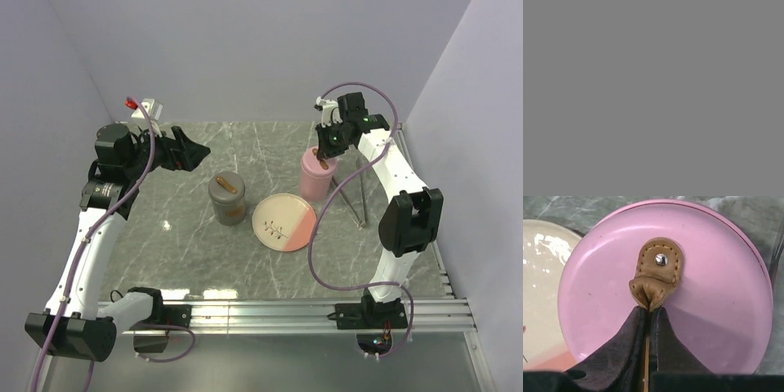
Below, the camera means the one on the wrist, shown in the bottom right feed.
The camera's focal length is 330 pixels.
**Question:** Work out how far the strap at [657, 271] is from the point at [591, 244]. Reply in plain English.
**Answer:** ~3.4 cm

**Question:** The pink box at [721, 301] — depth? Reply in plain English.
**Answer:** Depth: 14.8 cm.

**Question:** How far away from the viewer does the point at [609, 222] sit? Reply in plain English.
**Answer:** Looks like 15.1 cm.

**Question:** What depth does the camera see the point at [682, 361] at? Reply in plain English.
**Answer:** I'd say 8.6 cm.

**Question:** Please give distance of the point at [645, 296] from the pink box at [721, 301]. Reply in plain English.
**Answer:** Around 3.5 cm.

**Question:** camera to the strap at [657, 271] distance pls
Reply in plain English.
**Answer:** 14.3 cm, roughly.

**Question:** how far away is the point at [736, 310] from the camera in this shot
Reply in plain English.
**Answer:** I'd say 14.8 cm.

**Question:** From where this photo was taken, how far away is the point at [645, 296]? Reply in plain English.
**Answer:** About 14.4 cm.

